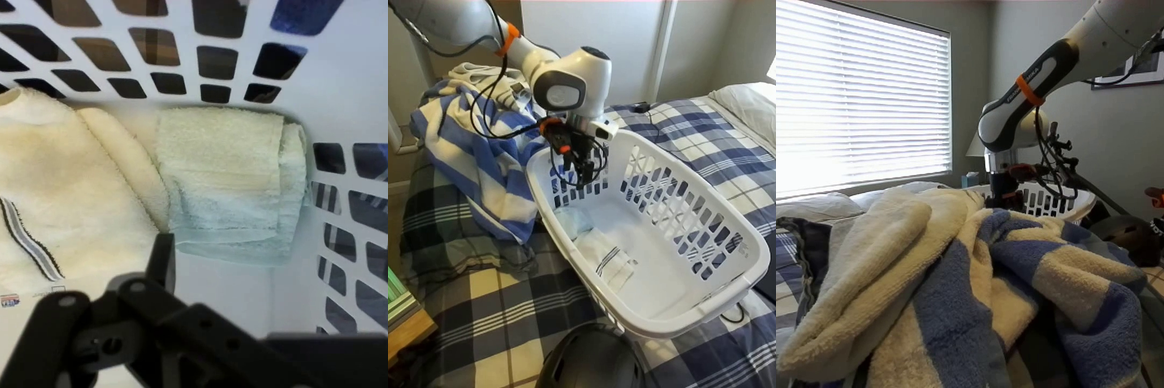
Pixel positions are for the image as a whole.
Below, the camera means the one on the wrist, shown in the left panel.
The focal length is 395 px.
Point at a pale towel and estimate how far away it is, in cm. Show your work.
Pixel: (219, 172)
Endpoints: (213, 257), (228, 107)
Apparent size = √((228 - 213)² + (257 - 107)²) = 151 px
Actual size ≈ 13.3 cm
Distance = focal length · actual size / apparent size = 395 · 13.3 / 151 = 34.8 cm
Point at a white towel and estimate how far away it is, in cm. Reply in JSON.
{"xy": [61, 199], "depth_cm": 31.0}
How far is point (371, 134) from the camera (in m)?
0.224
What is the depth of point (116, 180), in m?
0.317
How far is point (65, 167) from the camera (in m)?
0.311
